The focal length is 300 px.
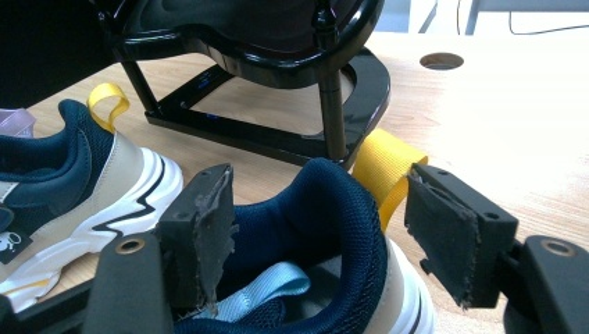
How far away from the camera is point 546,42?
1.186ft

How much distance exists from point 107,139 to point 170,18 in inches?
5.80

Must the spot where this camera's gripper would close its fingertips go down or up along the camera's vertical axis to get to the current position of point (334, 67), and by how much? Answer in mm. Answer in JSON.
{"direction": "up", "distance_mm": 73}

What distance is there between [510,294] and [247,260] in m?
0.109

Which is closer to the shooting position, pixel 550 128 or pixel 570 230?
pixel 570 230

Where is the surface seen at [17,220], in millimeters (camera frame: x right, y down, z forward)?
(-170, 33, 185)

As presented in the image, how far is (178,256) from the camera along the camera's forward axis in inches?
2.74

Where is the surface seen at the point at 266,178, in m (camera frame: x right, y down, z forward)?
(-0.024, 0.010, 0.268)

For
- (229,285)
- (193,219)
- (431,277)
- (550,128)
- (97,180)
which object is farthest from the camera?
(550,128)

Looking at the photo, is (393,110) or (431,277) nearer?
(431,277)

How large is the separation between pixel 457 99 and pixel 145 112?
358mm

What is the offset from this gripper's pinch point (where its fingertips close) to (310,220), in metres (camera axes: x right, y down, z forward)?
(-0.001, 0.015, 0.018)

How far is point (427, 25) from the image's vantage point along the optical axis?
74.30 inches

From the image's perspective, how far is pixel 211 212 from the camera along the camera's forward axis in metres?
0.078

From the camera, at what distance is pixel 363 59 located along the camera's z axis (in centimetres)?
37.8

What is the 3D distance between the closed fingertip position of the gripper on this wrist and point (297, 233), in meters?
0.037

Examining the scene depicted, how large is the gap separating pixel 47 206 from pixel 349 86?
0.302 meters

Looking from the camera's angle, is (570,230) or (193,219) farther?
(570,230)

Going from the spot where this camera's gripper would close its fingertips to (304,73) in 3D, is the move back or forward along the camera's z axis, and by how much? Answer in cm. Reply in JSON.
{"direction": "forward", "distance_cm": 8.3}

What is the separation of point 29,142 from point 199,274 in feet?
0.766

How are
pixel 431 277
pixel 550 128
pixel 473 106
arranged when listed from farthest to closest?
pixel 473 106 → pixel 550 128 → pixel 431 277

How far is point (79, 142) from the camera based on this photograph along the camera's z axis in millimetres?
192

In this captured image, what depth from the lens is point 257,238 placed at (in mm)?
141

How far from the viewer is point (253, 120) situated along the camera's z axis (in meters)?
0.341

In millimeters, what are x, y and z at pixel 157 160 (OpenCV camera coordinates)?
(-111, -6, 246)

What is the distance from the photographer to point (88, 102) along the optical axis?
0.676 feet

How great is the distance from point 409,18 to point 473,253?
1737 mm
